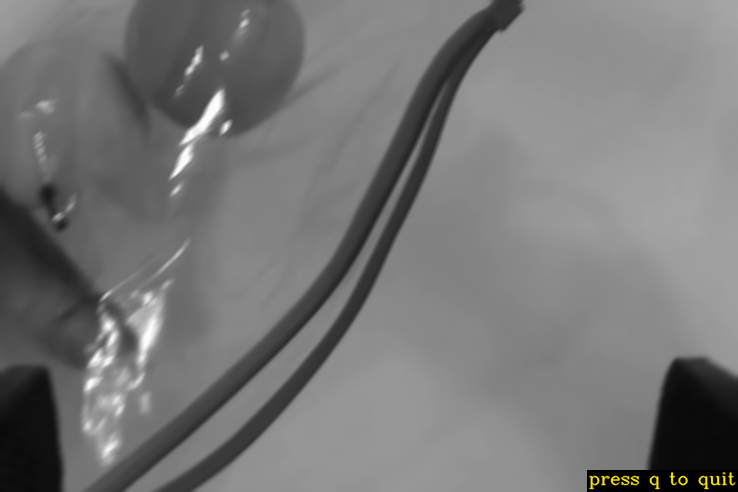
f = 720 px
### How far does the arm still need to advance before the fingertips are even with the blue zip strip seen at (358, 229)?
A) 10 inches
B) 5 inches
A

